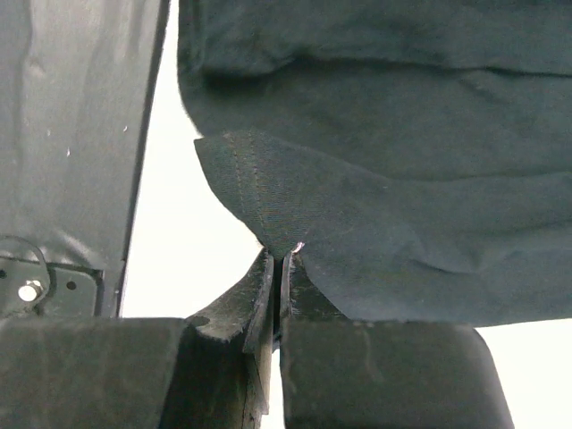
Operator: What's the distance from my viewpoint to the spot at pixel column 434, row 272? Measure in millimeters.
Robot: 252mm
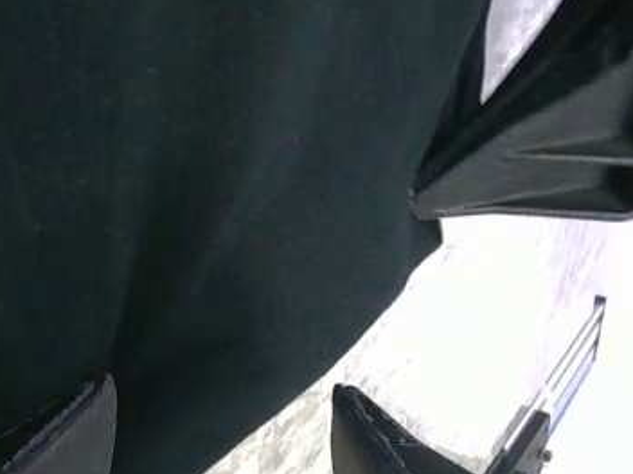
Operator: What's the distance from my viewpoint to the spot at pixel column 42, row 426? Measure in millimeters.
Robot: 106mm
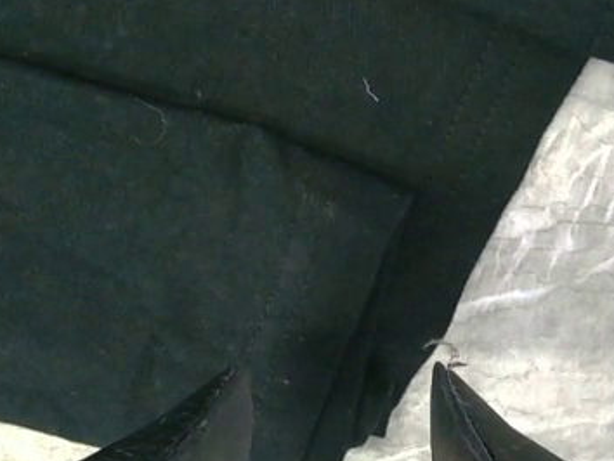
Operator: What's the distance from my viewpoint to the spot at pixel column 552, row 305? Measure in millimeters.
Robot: 170mm
